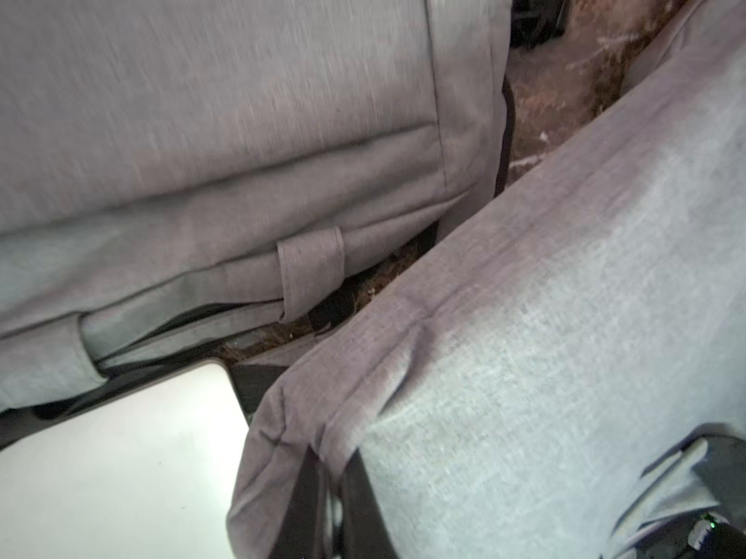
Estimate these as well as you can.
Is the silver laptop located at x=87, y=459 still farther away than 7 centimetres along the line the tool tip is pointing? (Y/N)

N.

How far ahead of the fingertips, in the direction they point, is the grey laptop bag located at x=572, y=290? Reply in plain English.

The fingertips would draw level with the grey laptop bag located at x=572, y=290 after a forward move of 1.9 centimetres.

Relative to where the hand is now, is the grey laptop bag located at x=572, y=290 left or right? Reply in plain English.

For alignment with the grey laptop bag located at x=572, y=290, the direction of travel is right.

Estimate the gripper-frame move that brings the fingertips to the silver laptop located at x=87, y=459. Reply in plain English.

In the end effector's own frame, reaching the silver laptop located at x=87, y=459 takes a move of 14.0 centimetres to the left, 7.8 centimetres down and 5.2 centimetres forward.

